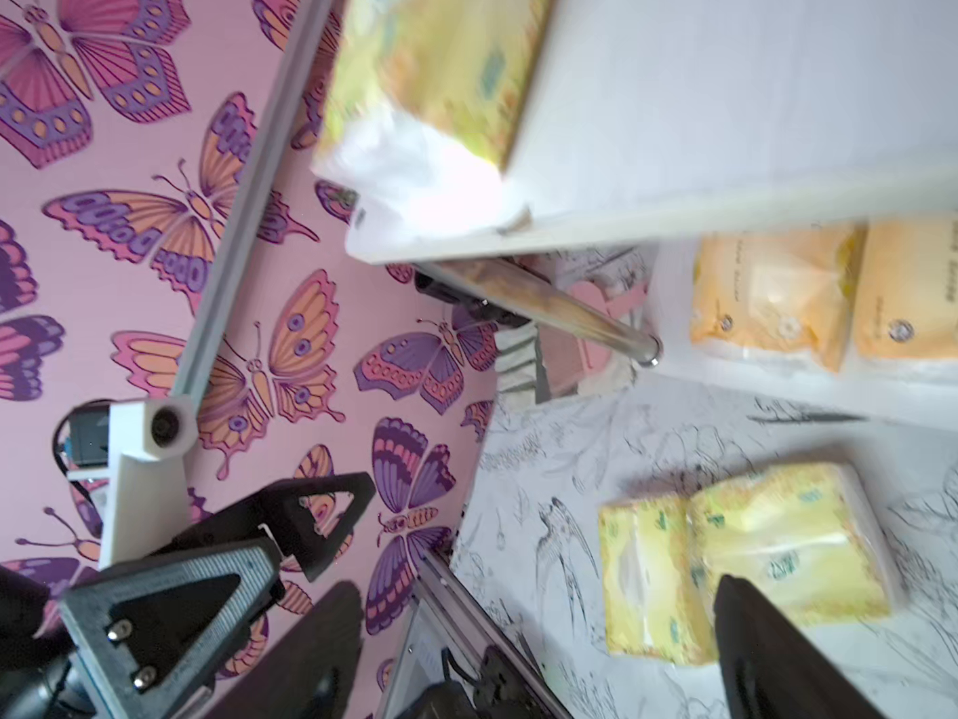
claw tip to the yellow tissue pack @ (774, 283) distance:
29.0 cm
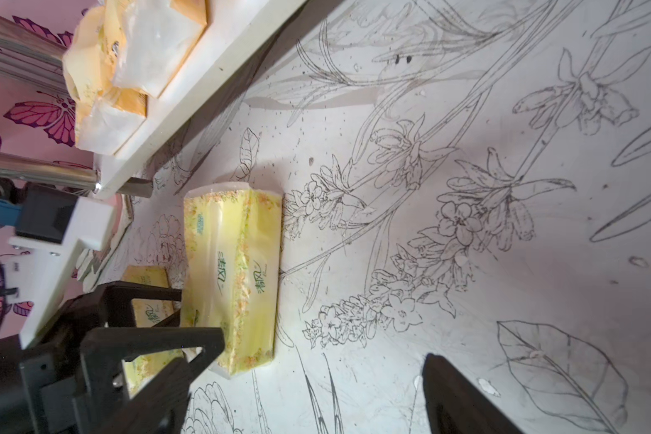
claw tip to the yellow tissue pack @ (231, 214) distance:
13.9 cm
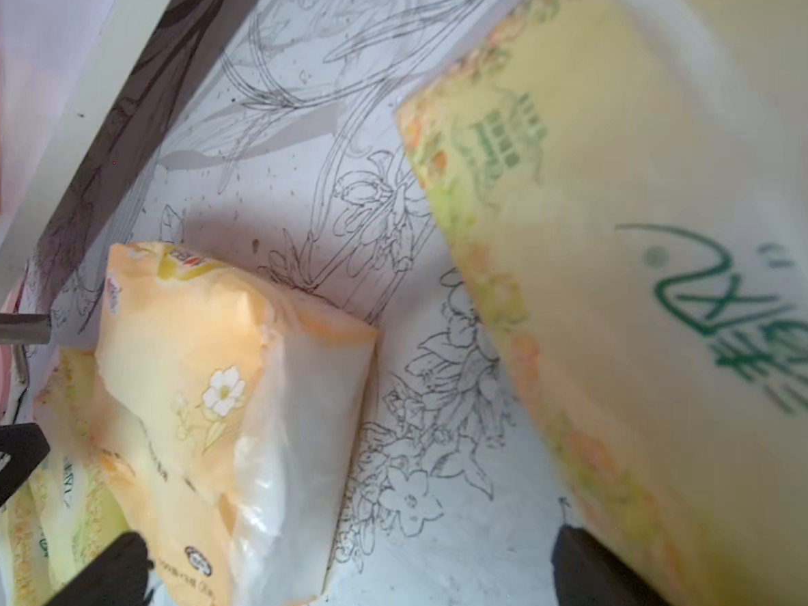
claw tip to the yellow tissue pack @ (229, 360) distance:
6.3 cm
